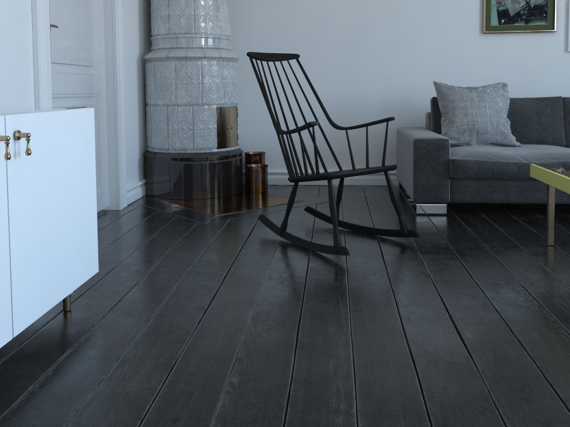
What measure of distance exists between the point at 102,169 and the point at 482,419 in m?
2.96

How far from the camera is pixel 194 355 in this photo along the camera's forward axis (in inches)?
74.2

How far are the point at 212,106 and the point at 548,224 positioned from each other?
7.77 feet

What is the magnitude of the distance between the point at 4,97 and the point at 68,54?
31.7 inches

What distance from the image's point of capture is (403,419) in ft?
5.03

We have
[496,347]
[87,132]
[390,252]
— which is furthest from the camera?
[390,252]

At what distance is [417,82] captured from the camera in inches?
186

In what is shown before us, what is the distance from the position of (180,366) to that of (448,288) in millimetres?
1145

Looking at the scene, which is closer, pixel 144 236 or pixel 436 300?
pixel 436 300

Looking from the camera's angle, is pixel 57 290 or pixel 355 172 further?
pixel 355 172

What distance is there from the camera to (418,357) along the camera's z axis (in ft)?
6.07

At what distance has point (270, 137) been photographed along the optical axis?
491 cm

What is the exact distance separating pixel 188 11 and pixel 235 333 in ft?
9.31

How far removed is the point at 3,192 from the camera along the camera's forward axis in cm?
160

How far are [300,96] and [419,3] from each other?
1203 millimetres

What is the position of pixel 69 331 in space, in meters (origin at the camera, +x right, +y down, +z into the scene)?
(-0.71, 0.38, 2.06)

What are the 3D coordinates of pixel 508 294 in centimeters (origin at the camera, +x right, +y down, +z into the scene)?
(86, 31, 238)

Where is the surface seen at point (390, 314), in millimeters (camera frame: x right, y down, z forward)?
(372, 351, 2185)

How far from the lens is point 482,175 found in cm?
367

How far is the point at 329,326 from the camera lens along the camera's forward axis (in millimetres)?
2085

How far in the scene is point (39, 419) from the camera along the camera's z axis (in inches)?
60.7

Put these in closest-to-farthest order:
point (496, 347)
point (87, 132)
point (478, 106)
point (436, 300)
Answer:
point (496, 347), point (87, 132), point (436, 300), point (478, 106)

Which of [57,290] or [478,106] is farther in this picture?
[478,106]
